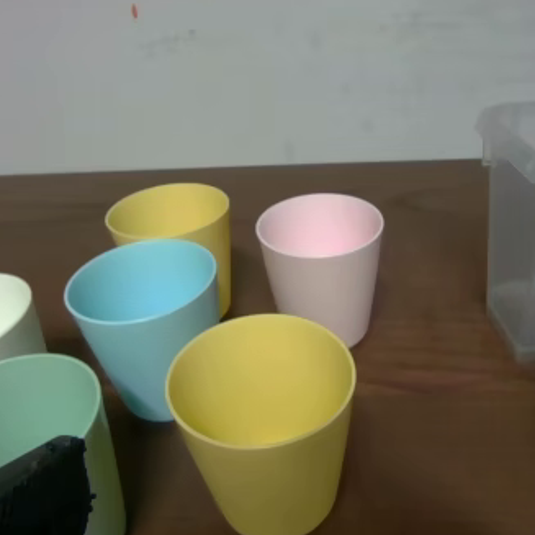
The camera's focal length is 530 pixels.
Turn this picture through a full turn: is the green cup at column 26, row 401 then on the right or left of it?
A) right
B) left
B

Would a hand coming straight in from the right edge of the frame pass the yellow cup at column 264, row 372's horizontal position before reaching the green cup at column 26, row 401's?
A) yes
B) no
A

